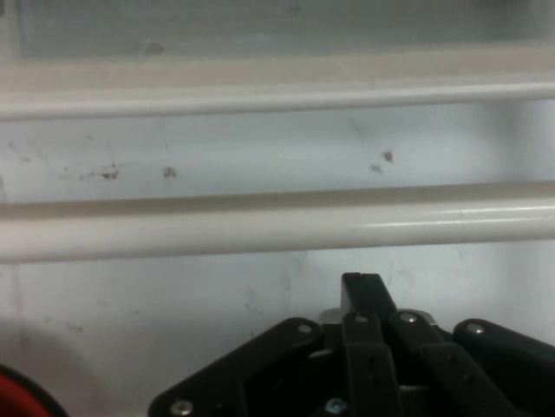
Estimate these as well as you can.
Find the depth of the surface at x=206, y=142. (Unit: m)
0.302m
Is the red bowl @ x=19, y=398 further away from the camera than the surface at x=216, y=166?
nope
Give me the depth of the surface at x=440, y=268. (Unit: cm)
29.8cm
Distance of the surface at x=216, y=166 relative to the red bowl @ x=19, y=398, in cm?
15.0cm
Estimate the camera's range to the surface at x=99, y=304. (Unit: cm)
29.0cm
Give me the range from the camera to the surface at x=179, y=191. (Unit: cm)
30.0cm
